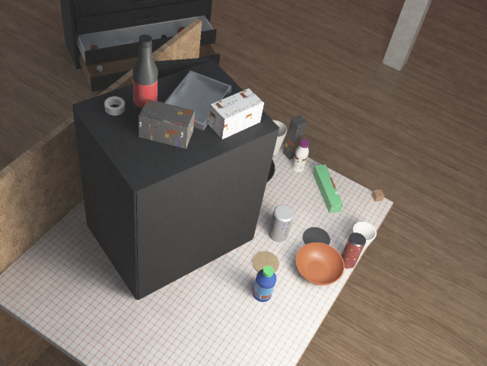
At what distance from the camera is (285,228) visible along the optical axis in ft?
6.308

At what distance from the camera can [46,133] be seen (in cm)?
304.1

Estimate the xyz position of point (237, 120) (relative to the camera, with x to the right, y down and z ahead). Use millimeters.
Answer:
(-16, -156, 1531)

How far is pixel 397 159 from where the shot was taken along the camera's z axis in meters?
3.231

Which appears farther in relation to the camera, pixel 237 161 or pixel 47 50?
pixel 47 50

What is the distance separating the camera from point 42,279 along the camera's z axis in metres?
1.790

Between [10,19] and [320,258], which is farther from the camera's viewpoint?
[10,19]

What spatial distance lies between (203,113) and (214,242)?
42.7 cm

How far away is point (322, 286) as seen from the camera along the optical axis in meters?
1.895

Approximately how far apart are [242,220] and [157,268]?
295 millimetres

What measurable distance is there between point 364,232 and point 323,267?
0.190 metres

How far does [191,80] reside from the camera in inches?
65.90

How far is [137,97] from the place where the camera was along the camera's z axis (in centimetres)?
150.6

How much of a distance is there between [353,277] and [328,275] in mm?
838

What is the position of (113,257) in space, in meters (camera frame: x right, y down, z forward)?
(-0.386, 0.221, 1.806)

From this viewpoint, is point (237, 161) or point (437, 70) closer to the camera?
point (237, 161)

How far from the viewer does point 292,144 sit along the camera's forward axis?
7.122 feet
